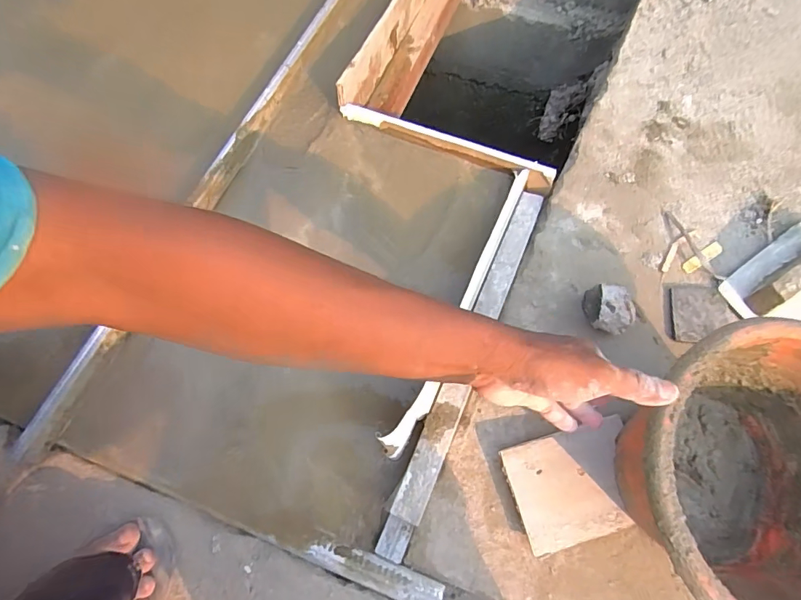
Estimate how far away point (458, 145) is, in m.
0.604
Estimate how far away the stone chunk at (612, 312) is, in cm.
50.4
